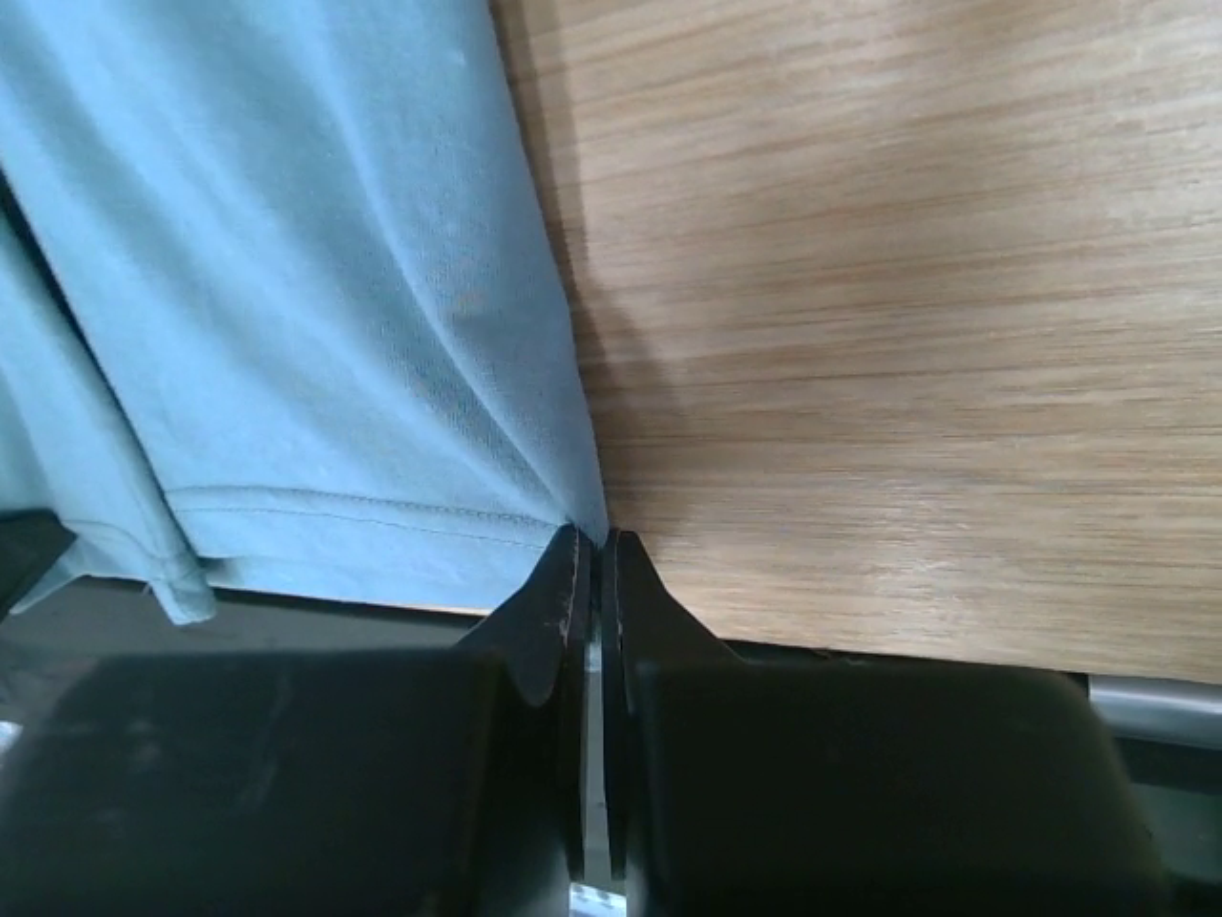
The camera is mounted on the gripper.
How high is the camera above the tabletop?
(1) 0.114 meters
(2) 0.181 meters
1
